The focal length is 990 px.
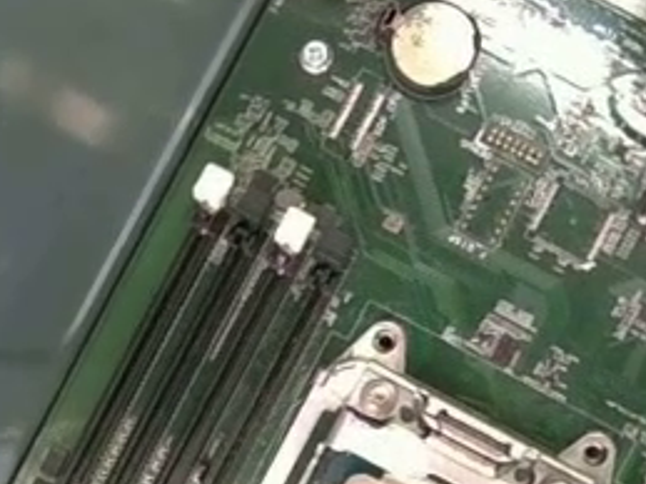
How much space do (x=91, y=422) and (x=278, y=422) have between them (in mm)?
44

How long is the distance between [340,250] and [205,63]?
54mm

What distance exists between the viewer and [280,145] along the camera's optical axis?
0.786 ft

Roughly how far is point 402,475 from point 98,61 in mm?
112

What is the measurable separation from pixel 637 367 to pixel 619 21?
82mm

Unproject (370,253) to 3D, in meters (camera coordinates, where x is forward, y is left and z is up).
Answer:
(0.235, -0.011, -0.003)

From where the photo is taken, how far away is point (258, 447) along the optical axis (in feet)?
0.757

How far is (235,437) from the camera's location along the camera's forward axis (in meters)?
0.228

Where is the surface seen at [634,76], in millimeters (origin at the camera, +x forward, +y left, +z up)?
(236, -74, 39)

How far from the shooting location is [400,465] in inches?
8.73

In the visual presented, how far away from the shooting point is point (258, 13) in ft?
0.795

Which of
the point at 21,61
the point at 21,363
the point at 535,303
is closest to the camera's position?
the point at 21,61

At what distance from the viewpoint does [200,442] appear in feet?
0.758

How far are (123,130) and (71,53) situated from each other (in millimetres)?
41

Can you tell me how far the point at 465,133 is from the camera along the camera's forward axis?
0.778ft

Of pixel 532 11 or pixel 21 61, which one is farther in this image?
pixel 532 11

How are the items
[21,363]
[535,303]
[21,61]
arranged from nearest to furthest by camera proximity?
[21,61]
[21,363]
[535,303]

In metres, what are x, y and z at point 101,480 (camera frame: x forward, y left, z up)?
(0.232, 0.052, -0.056)

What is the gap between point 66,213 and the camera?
0.640ft

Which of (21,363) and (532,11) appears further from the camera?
(532,11)

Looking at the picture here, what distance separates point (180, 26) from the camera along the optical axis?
205mm

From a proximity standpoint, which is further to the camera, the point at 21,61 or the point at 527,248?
the point at 527,248

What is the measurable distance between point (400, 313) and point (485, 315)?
20mm
